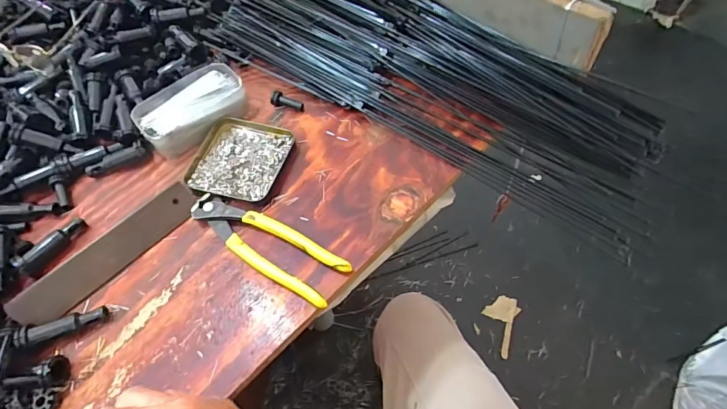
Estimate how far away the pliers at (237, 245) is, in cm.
39.1
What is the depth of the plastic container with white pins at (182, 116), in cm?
47.4
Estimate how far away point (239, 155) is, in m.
0.45
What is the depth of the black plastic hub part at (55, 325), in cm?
35.4
